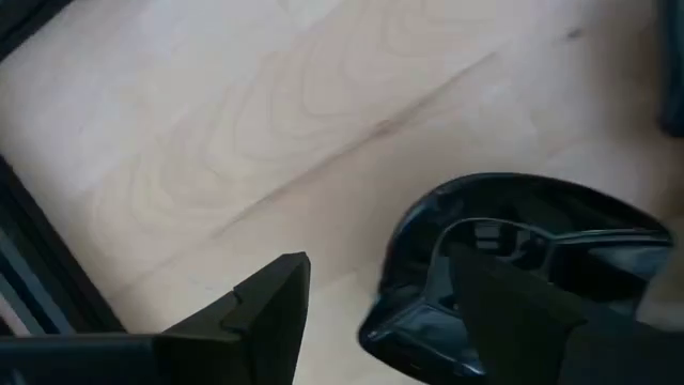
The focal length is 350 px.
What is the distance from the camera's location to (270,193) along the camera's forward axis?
146 millimetres

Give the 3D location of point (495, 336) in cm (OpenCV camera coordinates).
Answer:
(3.5, 3.3, 8.0)

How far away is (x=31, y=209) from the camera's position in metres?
0.15

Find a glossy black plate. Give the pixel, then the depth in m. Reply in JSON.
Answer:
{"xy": [502, 200], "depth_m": 0.109}

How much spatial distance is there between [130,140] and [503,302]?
0.502 feet

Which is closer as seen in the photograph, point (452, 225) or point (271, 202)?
point (452, 225)

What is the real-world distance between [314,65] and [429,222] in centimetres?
7.5

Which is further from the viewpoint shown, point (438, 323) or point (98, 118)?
point (98, 118)

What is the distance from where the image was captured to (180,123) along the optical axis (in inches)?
5.67

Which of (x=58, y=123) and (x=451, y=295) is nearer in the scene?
(x=451, y=295)

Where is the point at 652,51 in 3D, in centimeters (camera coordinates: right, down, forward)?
(11.0, -5.2, 12.3)

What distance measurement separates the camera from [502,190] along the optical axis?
0.358ft

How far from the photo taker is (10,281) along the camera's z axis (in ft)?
0.48

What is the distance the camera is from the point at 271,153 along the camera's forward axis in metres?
0.14

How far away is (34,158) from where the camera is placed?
0.15 m

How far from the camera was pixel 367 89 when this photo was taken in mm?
135

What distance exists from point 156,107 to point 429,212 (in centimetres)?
11.8

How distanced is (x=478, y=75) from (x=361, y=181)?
6.0 cm
